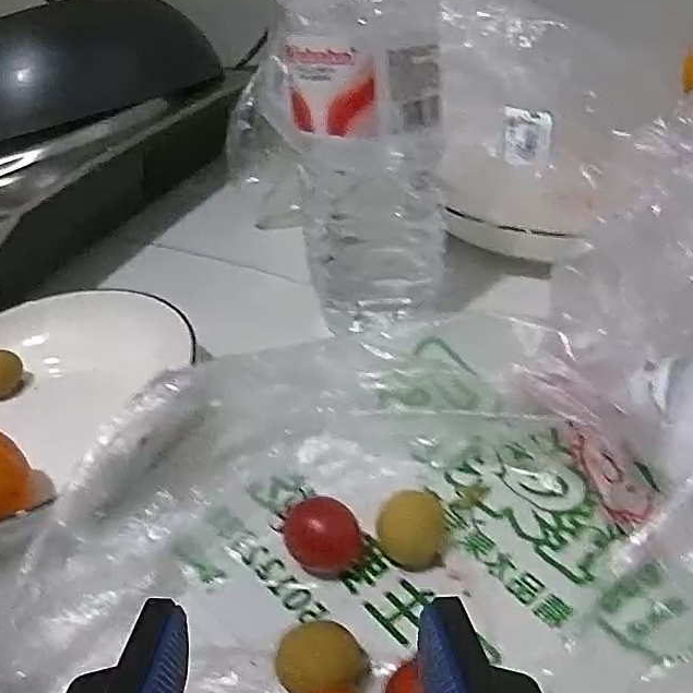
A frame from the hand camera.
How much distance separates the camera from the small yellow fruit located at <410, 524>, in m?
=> Somewhere near 0.224 m.
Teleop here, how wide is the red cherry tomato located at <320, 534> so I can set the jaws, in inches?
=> About 1.0 in.
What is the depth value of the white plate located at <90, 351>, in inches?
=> Close to 13.5 in.
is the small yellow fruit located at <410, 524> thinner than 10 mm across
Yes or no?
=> No.
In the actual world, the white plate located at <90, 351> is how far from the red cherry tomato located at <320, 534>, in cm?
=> Roughly 18.6 cm in a straight line.
